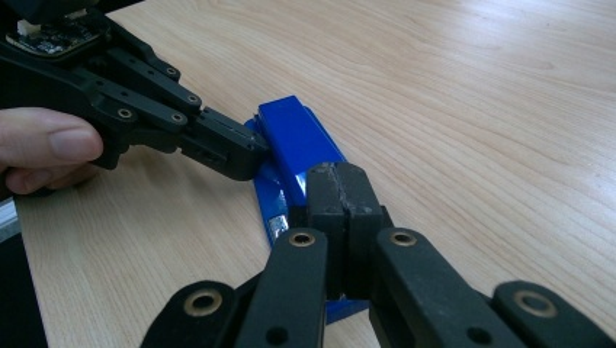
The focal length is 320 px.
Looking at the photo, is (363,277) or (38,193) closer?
(363,277)

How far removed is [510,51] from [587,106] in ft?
0.253

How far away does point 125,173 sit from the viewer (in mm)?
203

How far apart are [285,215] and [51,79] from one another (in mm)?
109

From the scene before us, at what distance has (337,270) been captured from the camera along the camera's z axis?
8.0 cm

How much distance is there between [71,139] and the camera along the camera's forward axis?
0.408ft

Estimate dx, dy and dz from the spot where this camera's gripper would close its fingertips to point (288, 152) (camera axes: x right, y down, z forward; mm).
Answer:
(-18, -17, 40)

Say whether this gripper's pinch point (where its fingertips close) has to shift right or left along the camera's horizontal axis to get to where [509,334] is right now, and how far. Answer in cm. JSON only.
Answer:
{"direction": "right", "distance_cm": 2.1}

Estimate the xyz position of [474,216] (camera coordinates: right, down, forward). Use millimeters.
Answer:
(86, 22, 161)

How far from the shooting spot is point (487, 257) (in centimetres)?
14.7

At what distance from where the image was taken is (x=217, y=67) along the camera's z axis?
279mm

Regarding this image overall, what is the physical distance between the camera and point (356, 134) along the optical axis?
208mm

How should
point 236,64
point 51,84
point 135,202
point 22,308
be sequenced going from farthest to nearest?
point 236,64
point 135,202
point 22,308
point 51,84

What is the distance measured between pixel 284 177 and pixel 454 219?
0.293 feet

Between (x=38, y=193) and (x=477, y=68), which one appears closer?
(x=38, y=193)

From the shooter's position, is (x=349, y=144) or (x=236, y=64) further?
(x=236, y=64)

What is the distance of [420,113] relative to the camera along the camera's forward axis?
8.52 inches

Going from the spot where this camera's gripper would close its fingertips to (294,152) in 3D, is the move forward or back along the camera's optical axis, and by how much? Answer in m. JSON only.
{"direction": "forward", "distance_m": 0.039}

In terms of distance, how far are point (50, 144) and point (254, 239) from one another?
0.315 feet

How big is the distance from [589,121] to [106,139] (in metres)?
0.274

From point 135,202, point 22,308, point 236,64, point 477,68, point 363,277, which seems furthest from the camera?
point 236,64

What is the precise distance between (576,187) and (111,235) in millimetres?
253

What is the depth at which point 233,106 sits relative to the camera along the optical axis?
0.239 meters

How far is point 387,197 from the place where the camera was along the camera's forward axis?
0.173 metres

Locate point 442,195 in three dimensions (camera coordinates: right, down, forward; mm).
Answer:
(73, 12, 172)

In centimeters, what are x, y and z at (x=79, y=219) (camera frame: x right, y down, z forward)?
(-13.2, 2.7, 18.1)

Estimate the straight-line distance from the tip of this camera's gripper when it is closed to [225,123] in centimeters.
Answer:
7.7
